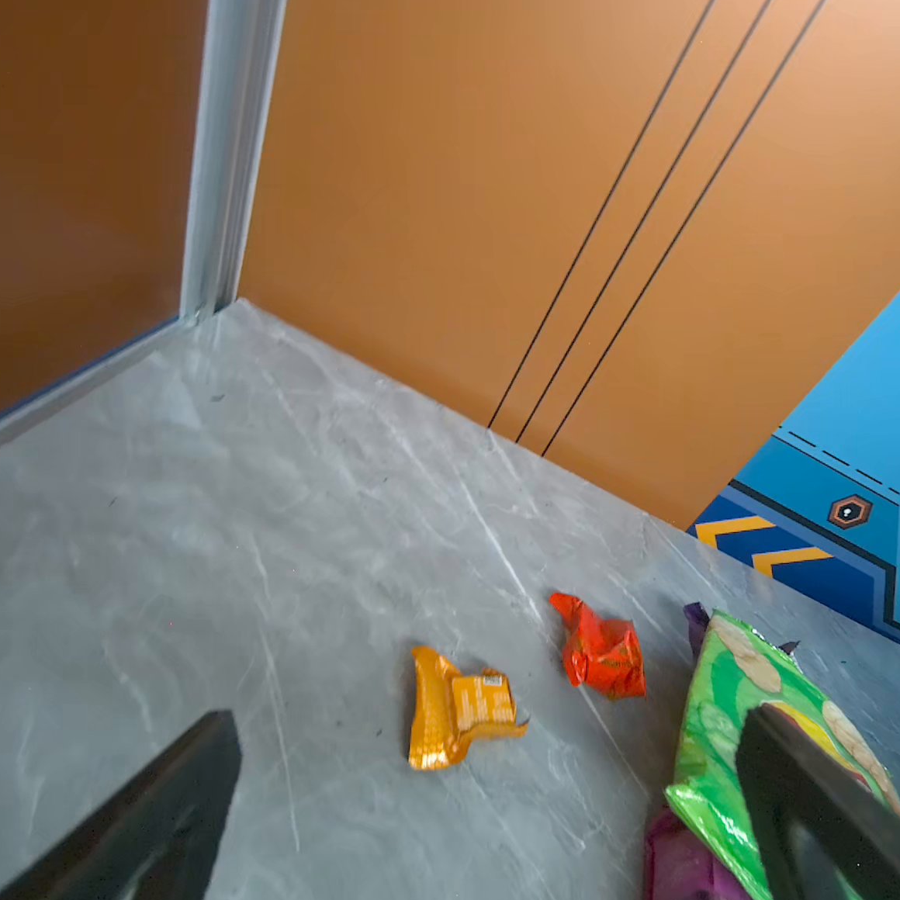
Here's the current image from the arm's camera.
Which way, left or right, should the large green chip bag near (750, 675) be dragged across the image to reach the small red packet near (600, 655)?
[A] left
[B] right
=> [A] left
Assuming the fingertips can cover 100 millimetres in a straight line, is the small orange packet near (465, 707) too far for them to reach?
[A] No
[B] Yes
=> [B] Yes
